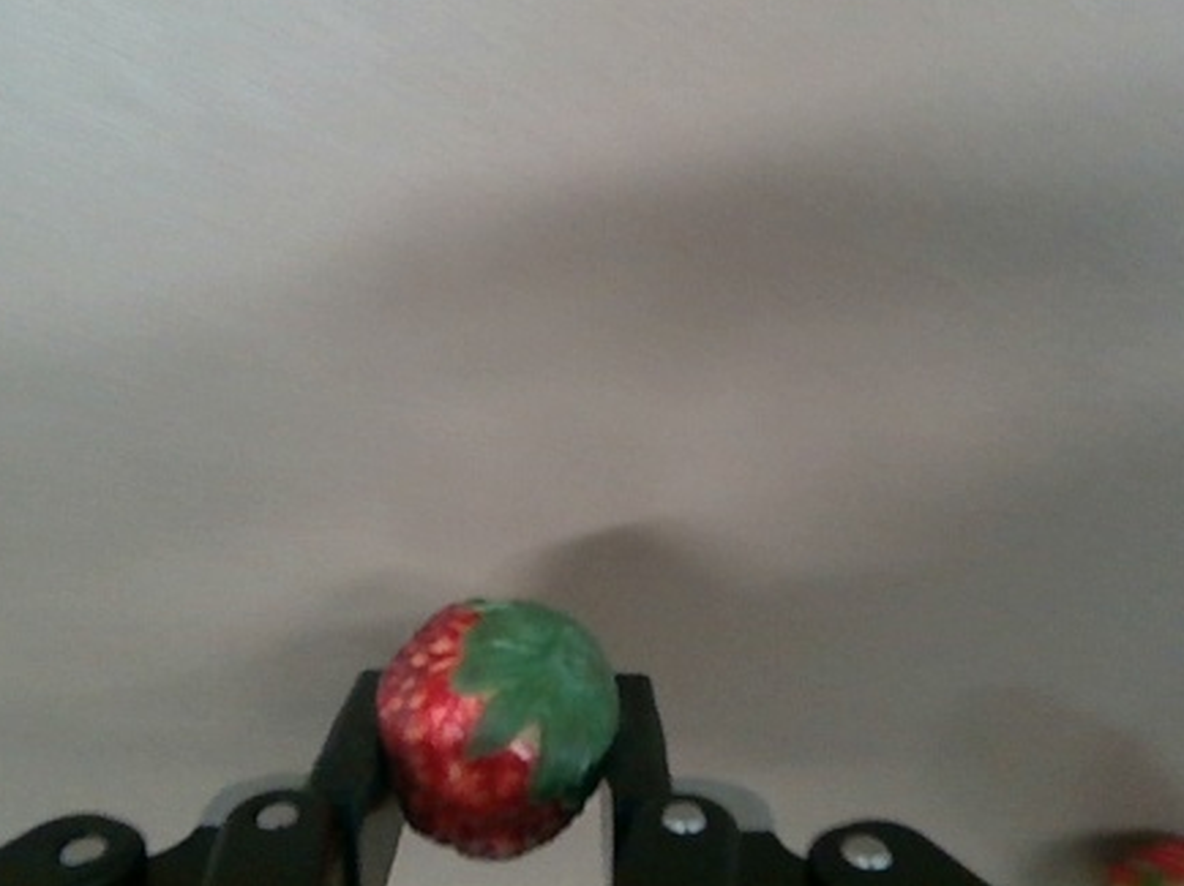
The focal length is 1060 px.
Question: open gripper how much for the strawberry at x=497, y=696 in inches?
Answer: 1.2

Question: How far back from the lens is the strawberry at x=497, y=696 in inches?
Answer: 5.0

